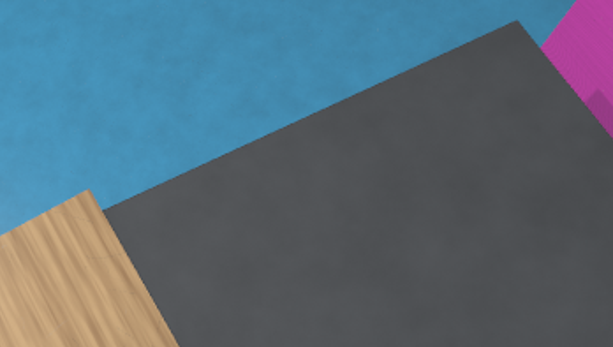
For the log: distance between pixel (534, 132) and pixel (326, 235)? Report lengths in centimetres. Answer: about 20.9 cm
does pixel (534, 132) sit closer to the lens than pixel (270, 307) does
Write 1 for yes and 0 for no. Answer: 0
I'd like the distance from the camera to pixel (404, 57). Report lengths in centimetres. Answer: about 165.0 cm
